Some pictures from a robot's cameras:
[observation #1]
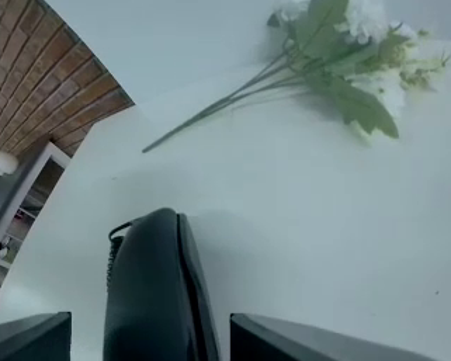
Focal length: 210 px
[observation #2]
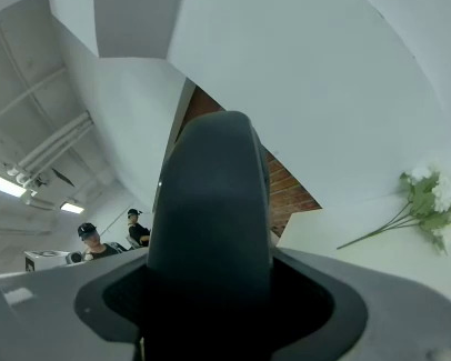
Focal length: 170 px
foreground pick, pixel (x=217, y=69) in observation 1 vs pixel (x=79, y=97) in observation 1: Pixel (x=217, y=69) in observation 1.
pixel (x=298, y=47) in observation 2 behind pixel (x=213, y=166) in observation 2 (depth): 10.9 cm.
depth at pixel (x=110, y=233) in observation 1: 20.1 cm.
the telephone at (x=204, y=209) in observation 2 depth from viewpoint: 9.3 cm.
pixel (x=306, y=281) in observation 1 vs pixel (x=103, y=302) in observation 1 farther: Pixel (x=103, y=302) in observation 1.
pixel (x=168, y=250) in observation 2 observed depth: 8.4 cm.
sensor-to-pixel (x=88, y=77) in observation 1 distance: 55.0 cm.
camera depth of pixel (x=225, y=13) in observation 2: 22.0 cm.
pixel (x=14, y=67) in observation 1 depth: 48.0 cm.
